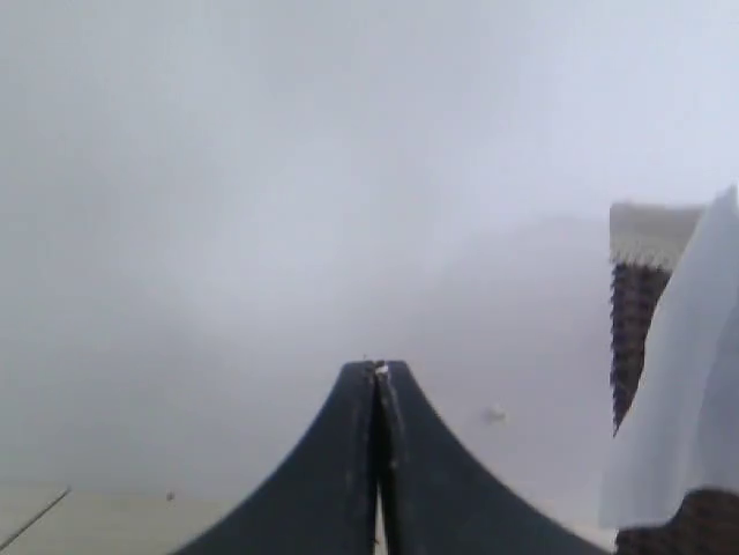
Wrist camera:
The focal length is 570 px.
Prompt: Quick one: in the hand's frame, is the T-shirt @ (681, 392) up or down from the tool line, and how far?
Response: 132 mm down

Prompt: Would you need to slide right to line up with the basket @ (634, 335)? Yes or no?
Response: yes

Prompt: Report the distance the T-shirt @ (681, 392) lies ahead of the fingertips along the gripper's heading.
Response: approx. 198 mm

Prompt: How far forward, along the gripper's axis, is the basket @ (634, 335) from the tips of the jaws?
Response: approx. 321 mm

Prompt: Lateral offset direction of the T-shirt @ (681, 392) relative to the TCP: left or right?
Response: right

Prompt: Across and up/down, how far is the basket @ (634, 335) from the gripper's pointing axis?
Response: 220 mm right, 160 mm down

